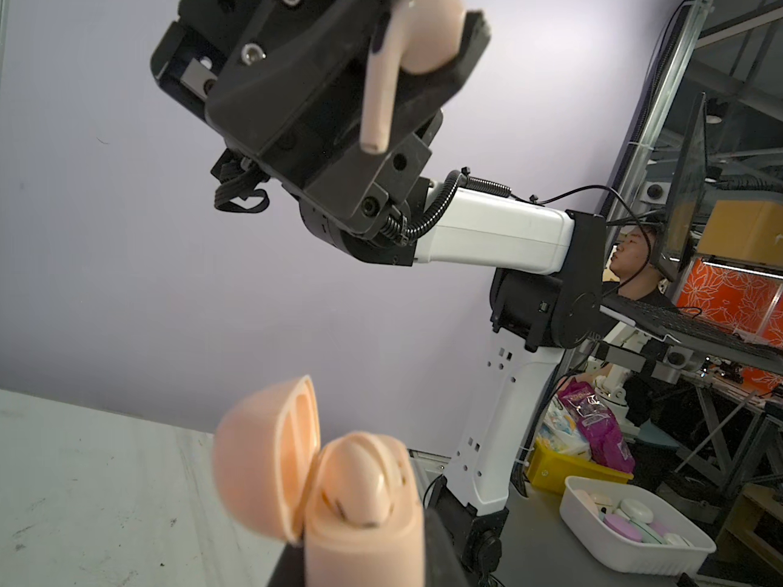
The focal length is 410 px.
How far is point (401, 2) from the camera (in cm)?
8.3
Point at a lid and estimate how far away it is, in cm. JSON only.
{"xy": [268, 433], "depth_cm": 7.7}
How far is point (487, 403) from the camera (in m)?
0.46
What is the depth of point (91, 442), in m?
0.59
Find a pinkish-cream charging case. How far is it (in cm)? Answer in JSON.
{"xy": [337, 501], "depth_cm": 7.3}
